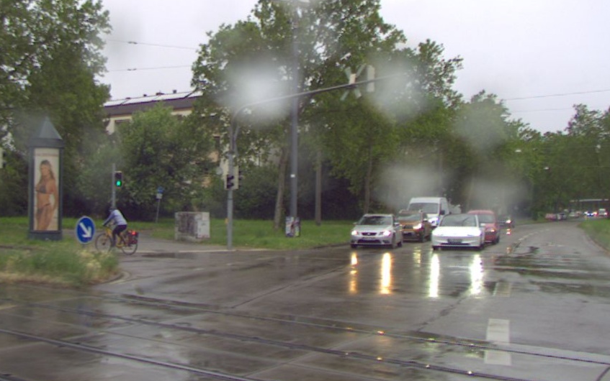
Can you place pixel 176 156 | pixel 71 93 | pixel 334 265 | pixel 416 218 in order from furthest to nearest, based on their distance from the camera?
pixel 176 156 → pixel 416 218 → pixel 71 93 → pixel 334 265

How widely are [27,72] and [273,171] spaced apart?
41361 mm

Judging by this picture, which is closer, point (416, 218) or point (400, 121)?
point (416, 218)

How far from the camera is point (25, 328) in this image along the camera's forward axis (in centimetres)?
800

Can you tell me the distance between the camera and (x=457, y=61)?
66.3 metres

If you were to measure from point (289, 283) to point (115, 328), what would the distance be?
552 centimetres

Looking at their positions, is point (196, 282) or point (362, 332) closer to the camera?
point (362, 332)

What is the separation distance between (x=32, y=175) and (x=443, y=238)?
55.9 feet

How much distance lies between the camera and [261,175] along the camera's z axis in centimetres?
6901

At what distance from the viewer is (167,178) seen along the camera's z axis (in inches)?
2095

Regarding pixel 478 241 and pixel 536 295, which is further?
pixel 478 241

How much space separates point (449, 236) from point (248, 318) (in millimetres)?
21089

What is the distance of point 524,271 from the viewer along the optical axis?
18007 mm

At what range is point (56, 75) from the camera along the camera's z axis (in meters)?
36.6

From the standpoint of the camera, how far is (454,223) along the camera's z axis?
30.1 metres

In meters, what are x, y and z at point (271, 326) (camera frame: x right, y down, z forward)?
(-0.43, 1.64, 8.99)

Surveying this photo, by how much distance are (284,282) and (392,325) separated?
14.7 feet

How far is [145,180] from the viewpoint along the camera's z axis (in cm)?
5299

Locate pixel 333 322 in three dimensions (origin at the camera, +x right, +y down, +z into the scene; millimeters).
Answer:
(331, 1632, 9349)

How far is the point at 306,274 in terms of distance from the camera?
49.6 ft

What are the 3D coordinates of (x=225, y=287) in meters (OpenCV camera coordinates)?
(-1.42, 1.66, 12.53)

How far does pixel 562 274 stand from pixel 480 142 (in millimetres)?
45367

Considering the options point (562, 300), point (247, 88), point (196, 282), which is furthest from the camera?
point (247, 88)
